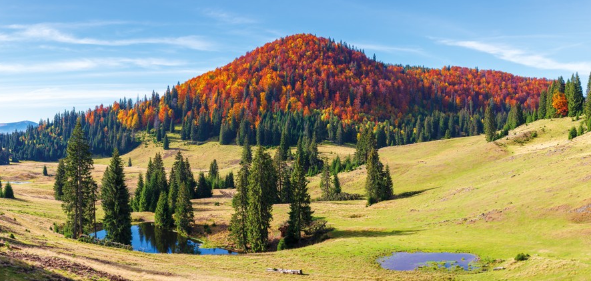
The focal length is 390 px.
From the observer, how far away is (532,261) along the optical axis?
39.3 meters

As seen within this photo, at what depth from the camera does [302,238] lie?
68504mm

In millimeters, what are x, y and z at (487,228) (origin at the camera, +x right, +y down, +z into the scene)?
(29381, 13427, 58885)

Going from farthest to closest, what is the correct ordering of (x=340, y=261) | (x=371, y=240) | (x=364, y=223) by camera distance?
(x=364, y=223) > (x=371, y=240) > (x=340, y=261)

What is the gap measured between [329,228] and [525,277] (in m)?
38.0

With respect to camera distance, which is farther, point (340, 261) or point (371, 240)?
point (371, 240)

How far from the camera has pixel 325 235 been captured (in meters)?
66.7

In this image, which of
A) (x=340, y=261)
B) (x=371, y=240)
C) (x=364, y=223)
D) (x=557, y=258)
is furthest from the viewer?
(x=364, y=223)

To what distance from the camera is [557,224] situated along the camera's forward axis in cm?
5234

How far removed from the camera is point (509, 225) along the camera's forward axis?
188ft

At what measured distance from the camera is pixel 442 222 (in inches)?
2630

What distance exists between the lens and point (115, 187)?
6429 centimetres

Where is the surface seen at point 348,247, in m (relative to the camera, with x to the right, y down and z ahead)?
(7.70, 15.55, 56.24)

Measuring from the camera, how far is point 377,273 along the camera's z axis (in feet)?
141

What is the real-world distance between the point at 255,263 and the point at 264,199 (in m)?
18.3

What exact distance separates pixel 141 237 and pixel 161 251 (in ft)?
44.9

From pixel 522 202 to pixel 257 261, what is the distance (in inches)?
1745

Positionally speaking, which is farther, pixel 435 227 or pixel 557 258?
pixel 435 227

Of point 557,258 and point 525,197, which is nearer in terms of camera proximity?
point 557,258

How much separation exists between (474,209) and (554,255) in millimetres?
28117

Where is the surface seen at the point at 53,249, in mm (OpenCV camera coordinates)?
(-22920, 10278, 37163)

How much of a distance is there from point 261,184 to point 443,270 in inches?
1287

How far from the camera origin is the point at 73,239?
166 feet
